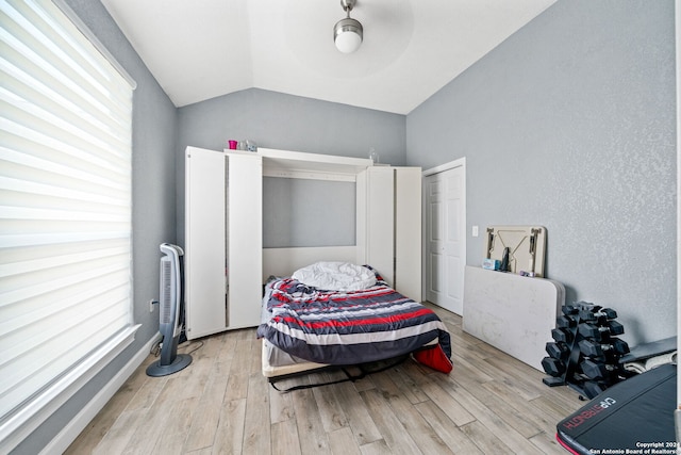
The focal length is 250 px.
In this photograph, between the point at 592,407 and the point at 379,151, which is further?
the point at 379,151

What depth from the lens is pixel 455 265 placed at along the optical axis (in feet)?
11.0

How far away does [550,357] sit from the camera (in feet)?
6.22

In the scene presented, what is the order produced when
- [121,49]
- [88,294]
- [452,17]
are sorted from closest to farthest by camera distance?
1. [88,294]
2. [121,49]
3. [452,17]

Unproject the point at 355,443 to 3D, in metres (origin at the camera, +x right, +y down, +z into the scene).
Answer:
(0.08, 1.18, 1.37)

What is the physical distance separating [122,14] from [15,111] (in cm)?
122

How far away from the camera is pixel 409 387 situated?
185cm

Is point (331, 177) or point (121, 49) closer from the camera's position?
point (121, 49)

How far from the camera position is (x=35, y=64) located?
119 centimetres

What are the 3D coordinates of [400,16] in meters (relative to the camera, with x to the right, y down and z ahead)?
(0.54, -1.88, 2.24)

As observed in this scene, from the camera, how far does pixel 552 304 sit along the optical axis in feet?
6.52

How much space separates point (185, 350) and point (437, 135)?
3.96 m

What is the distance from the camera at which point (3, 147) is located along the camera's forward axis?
106 cm

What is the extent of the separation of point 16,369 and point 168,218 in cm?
202

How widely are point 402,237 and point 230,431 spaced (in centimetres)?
273

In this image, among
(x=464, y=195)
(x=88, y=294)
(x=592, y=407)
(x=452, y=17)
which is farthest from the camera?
(x=464, y=195)

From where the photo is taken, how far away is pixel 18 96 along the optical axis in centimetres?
112

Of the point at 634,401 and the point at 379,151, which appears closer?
the point at 634,401

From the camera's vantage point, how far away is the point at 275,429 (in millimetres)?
1468

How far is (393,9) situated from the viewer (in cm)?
215

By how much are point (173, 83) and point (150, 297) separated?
2236 millimetres

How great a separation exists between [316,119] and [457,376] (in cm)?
354

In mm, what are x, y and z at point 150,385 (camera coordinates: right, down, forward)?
(-1425, 1181, 1883)
